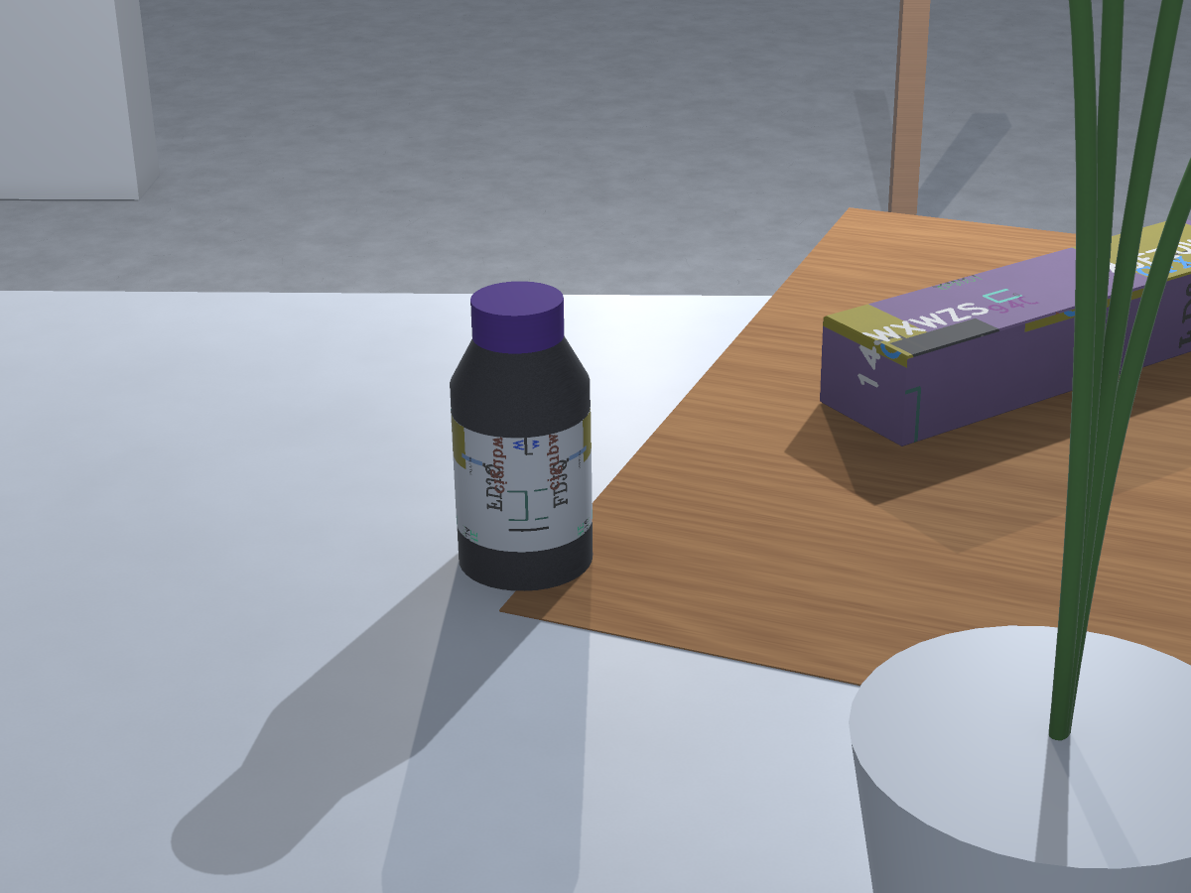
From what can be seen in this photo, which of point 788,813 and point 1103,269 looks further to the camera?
point 788,813

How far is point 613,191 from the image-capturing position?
3298mm

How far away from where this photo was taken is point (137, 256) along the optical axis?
9.988 ft

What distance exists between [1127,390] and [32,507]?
436mm

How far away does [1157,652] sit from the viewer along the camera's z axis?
44.8cm

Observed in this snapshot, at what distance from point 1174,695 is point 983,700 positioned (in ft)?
0.143

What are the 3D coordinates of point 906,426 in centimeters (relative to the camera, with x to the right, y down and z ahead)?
(11.8, -0.8, 72.7)

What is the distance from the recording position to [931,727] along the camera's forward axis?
1.383ft

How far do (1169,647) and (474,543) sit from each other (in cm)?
22.6

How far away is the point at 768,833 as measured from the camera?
52.0 centimetres

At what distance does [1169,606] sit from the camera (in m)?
0.623

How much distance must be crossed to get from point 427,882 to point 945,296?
1.202 feet

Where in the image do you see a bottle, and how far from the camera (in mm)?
[521, 443], 613 mm

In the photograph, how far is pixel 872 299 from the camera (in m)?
0.866

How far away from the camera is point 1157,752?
0.412 metres

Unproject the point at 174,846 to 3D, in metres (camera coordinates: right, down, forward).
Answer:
(-0.114, 0.109, 0.519)

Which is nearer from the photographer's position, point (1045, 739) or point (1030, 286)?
point (1045, 739)

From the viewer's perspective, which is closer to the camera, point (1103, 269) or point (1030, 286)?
point (1103, 269)
